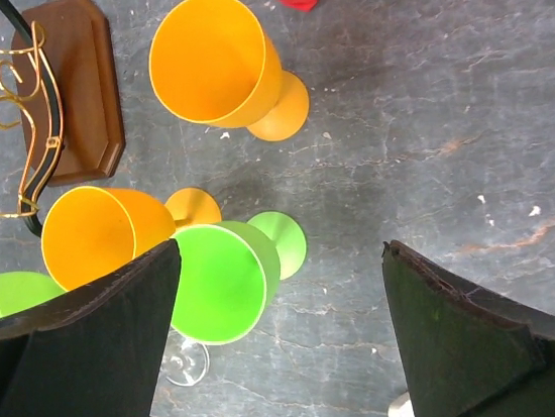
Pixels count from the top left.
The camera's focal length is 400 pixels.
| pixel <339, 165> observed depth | 0.402 meters |
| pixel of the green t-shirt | no green t-shirt visible |
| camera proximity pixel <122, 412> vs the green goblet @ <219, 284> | pixel <122, 412> |
